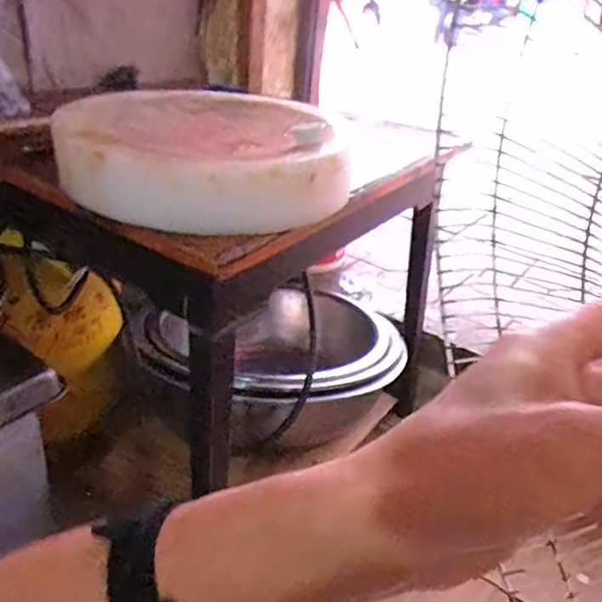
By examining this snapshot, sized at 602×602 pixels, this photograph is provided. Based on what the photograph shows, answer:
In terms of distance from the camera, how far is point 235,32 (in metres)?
1.478

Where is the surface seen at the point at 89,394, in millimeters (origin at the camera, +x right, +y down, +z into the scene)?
(-451, 199, 1269)

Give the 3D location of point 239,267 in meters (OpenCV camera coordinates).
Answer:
(-0.073, -0.040, 0.703)

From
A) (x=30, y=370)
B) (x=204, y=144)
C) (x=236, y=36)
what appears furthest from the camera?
(x=236, y=36)

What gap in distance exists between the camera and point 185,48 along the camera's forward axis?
4.790 feet

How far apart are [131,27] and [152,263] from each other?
21.35 inches

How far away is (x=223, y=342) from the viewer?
80.9 centimetres

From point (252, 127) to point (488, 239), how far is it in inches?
21.97

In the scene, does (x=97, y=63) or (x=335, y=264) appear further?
(x=335, y=264)

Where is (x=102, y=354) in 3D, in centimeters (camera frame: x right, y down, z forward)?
(-42.3, 11.3, 126.7)

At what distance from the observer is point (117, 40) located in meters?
1.296

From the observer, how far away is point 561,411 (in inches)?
7.14

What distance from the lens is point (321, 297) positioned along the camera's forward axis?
1548 mm

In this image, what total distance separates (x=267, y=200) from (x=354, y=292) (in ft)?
2.983

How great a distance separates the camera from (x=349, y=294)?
1.595 metres

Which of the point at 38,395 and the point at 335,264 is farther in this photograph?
the point at 335,264

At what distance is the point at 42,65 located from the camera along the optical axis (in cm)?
118.5

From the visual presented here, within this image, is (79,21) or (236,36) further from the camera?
(236,36)

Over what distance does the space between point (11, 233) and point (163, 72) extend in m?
0.699

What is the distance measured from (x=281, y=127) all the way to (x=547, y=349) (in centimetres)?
72.8

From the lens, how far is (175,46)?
143.4 cm

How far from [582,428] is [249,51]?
150.1 centimetres

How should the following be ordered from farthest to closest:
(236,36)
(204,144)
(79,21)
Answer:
(236,36) > (79,21) > (204,144)
